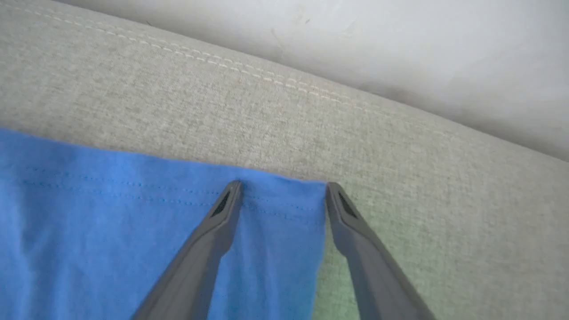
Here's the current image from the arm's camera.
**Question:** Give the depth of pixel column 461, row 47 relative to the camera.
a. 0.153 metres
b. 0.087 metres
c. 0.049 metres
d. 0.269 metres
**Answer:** a.

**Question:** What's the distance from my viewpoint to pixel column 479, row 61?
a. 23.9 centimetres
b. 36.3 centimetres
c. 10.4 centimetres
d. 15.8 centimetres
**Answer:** d.

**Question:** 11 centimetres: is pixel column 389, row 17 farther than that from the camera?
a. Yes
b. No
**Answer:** a.

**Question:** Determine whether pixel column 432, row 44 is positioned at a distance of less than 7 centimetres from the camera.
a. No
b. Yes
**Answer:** a.

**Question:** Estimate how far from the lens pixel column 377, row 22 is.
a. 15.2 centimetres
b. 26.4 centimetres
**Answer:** a.

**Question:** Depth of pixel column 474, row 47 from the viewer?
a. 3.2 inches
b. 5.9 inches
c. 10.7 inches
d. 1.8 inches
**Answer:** b.

